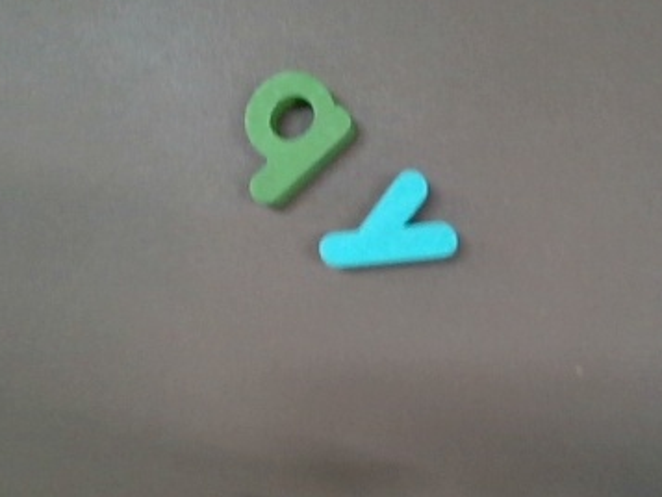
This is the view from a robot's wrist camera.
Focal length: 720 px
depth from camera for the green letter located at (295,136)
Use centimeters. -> 19.5cm, roughly.
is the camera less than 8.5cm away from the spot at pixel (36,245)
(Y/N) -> N
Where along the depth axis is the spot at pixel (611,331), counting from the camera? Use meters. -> I'd say 0.183m.
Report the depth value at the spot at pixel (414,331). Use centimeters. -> Approximately 19.0cm.
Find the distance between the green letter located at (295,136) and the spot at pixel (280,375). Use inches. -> roughly 2.5in
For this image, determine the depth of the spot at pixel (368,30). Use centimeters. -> Roughly 19.3cm from the viewpoint.
